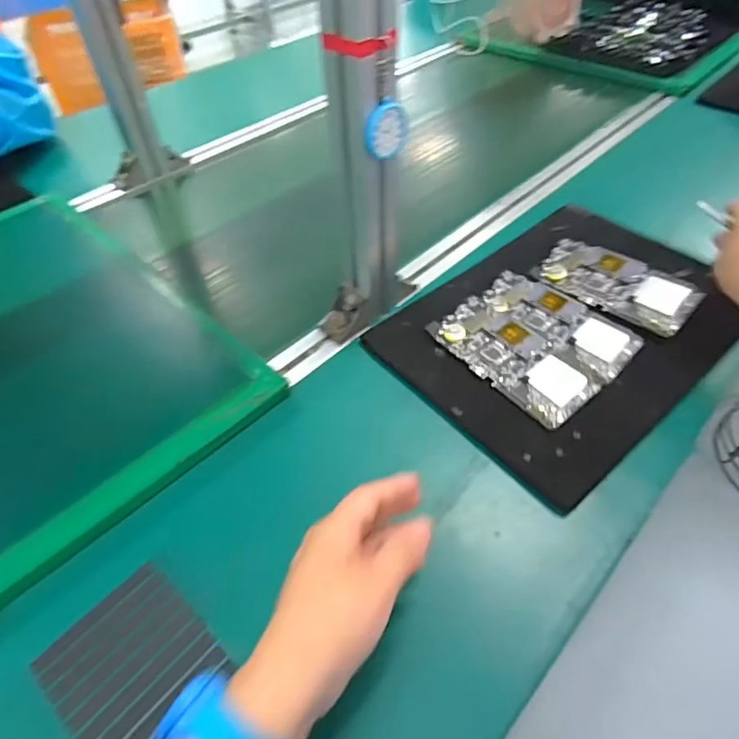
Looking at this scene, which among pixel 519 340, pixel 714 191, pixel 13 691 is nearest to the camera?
pixel 13 691

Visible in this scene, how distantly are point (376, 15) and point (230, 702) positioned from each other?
40.7 centimetres

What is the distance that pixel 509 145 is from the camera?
1092 mm

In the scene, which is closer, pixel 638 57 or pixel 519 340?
pixel 519 340

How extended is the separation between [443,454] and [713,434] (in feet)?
3.696

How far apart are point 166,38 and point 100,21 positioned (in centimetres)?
188.9

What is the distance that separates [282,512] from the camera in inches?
15.88

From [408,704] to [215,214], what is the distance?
0.709 m

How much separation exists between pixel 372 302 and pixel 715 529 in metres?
0.981

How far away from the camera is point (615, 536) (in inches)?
14.97

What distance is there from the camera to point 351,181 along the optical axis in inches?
16.87

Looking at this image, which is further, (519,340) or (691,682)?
(691,682)

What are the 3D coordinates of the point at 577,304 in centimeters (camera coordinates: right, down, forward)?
(20.9, -6.5, 51.8)

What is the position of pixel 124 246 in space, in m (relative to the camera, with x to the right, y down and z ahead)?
(-0.339, -0.170, 0.715)

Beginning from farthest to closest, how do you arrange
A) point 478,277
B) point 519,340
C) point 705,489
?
point 705,489
point 478,277
point 519,340

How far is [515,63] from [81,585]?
111.7 centimetres

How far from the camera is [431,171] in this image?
120.0 centimetres

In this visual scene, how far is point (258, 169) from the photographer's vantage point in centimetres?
85.3

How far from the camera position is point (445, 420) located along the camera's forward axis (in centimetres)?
44.7

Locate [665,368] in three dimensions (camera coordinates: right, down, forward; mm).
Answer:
(271, -1, 471)

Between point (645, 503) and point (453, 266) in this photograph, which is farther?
point (453, 266)

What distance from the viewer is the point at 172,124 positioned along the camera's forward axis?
7.262ft

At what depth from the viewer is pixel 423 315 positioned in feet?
1.710
